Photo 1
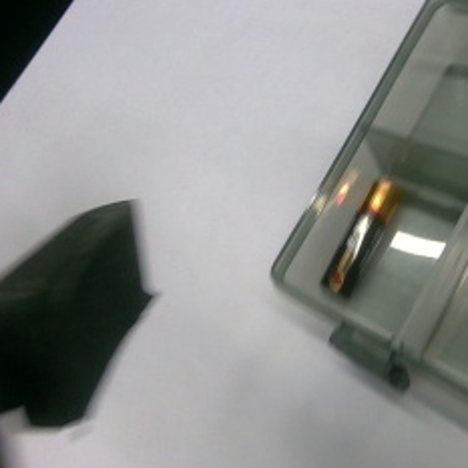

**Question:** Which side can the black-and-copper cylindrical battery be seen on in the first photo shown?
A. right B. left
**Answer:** A

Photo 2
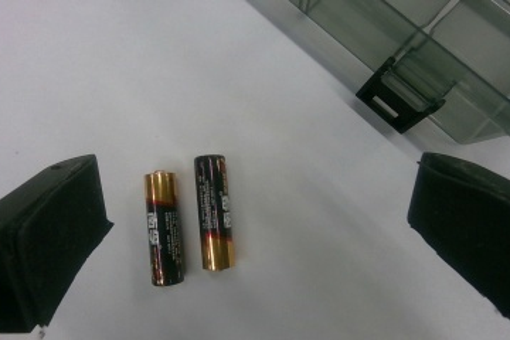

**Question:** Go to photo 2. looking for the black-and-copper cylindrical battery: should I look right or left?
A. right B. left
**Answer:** B

